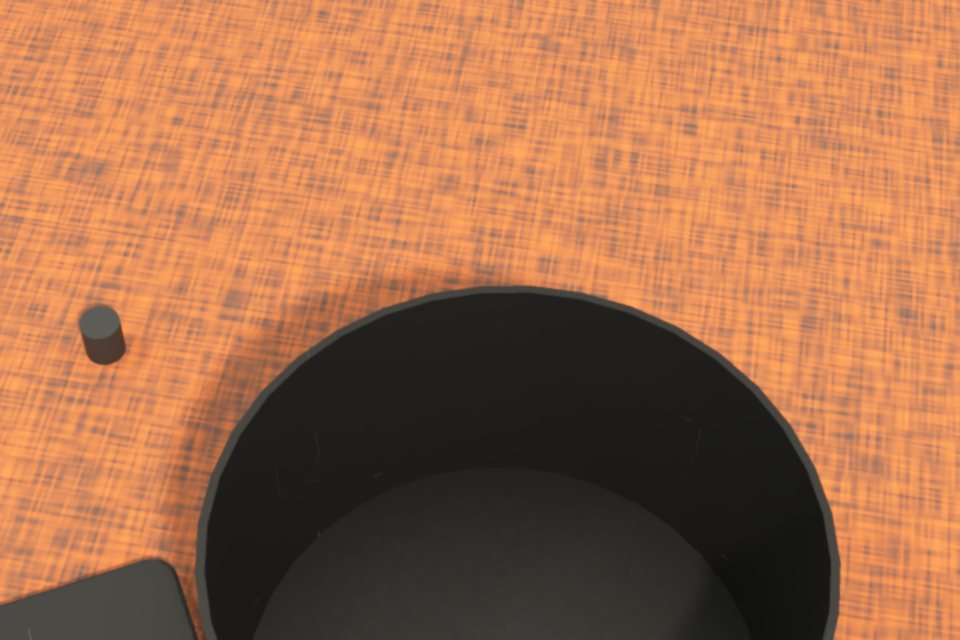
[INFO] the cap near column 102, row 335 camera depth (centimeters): 72.1
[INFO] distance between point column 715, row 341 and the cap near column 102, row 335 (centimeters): 24.9
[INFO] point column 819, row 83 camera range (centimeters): 83.7
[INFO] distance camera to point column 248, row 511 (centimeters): 61.5
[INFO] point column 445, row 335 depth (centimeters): 63.4
